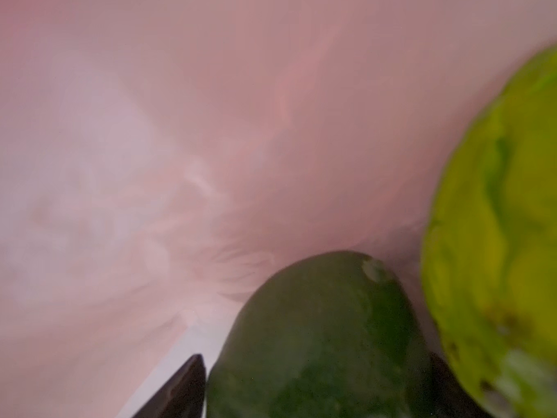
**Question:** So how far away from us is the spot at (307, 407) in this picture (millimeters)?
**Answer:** Around 67 mm.

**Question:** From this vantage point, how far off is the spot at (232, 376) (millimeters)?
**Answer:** It's roughly 79 mm from the lens.

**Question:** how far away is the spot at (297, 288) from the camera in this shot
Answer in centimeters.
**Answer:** Approximately 8.2 cm.

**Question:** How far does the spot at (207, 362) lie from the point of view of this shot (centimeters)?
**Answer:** The spot at (207, 362) sits about 15.8 cm away.

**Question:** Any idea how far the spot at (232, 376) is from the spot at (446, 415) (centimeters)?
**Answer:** 6.0 cm

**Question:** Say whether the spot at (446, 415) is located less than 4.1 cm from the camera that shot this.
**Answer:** No.

